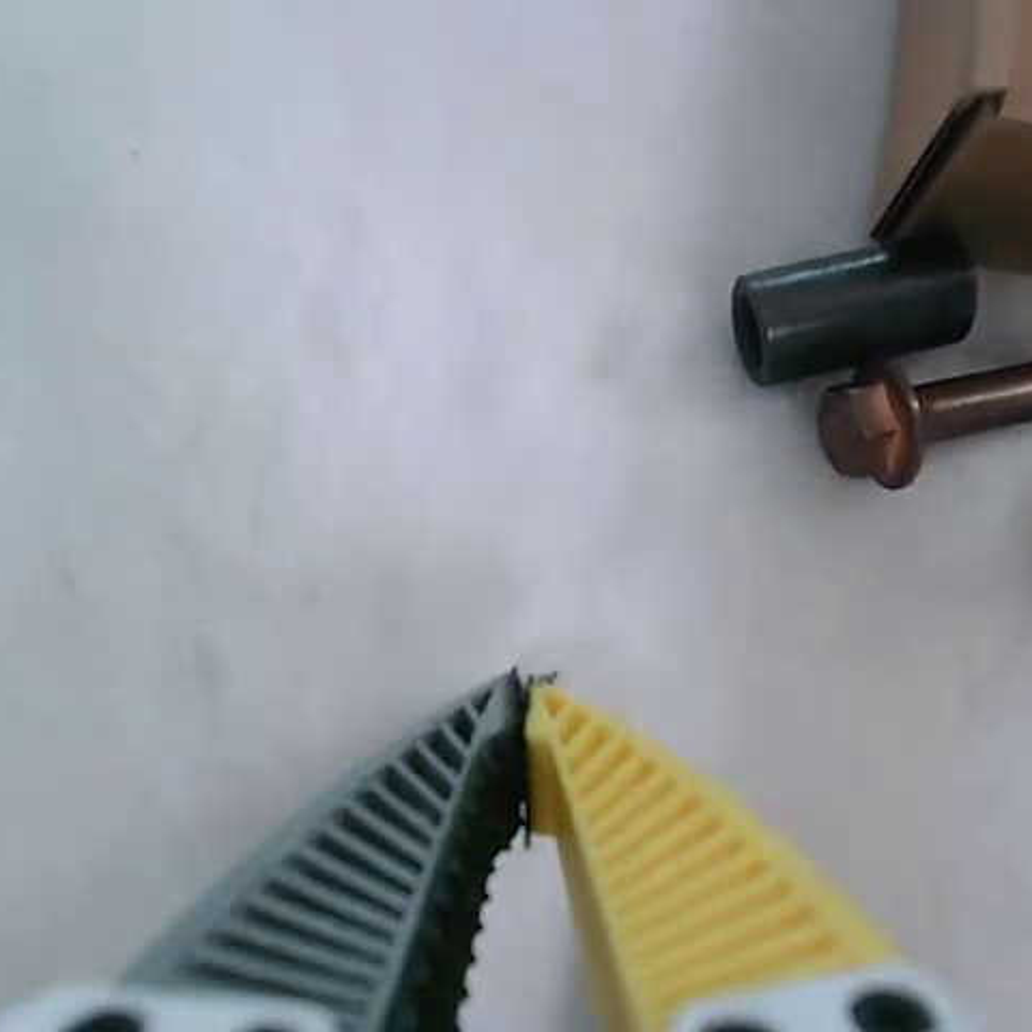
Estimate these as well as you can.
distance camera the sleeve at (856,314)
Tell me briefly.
0.149 m.
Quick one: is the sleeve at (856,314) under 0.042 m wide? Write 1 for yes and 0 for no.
1
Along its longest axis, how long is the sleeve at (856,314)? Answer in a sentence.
It's about 0.037 m long.
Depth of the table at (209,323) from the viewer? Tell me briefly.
Depth: 0.163 m.
